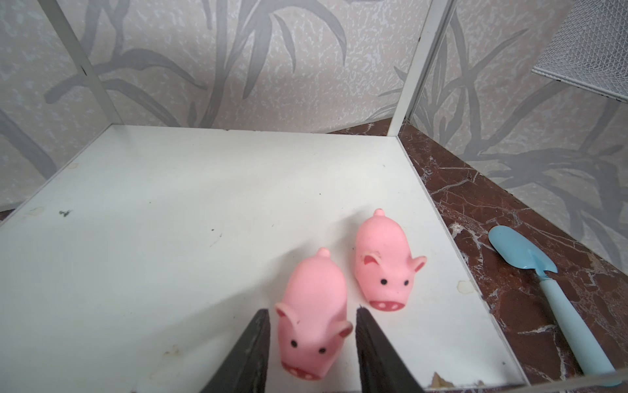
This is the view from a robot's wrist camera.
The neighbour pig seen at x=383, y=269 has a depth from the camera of 11.0 centimeters.
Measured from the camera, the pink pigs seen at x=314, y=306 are 9.4 centimeters away.
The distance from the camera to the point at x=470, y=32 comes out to 49.2 centimeters.
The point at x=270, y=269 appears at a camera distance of 13.0 centimeters.
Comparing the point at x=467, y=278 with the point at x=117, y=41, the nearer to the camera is the point at x=467, y=278.
